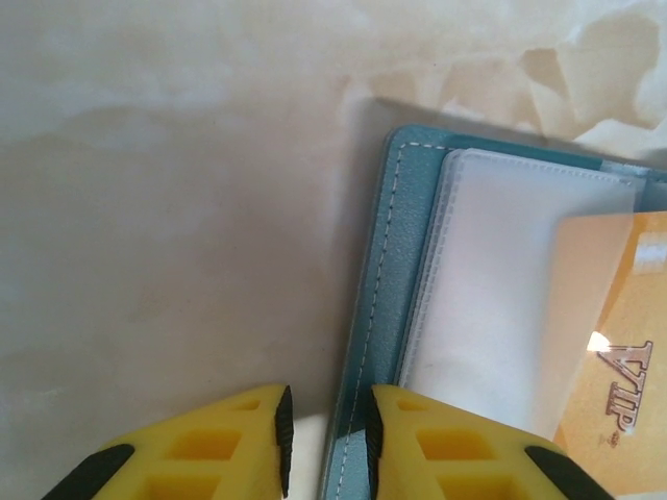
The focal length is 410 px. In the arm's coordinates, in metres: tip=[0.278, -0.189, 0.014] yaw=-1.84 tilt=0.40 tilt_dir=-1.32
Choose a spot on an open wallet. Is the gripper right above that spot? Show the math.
Open wallet: pixel (391, 293)
Spot straight below the gripper: (330, 402)
Offset right in the picture ≈ 0.012 m
Offset up in the picture ≈ 0.026 m
Picture right, in the arm's axes = (cos(yaw), sin(yaw)) = (cos(-1.84), sin(-1.84)) = (-0.266, -0.964)
Picture up, in the arm's axes = (-sin(yaw), cos(yaw)) = (0.964, -0.266)
Move = offset right × picture right + offset up × picture up = 0.012 × (-0.266, -0.964) + 0.026 × (0.964, -0.266) = (0.022, -0.018) m
Target = tip + move = (0.278, -0.189) + (0.022, -0.018) = (0.300, -0.207) m
Length of the move = √(0.022² + (-0.018)²) = 0.028 m
Lined up (within 0.02 m)? 0.028 ≥ 0.02, so no
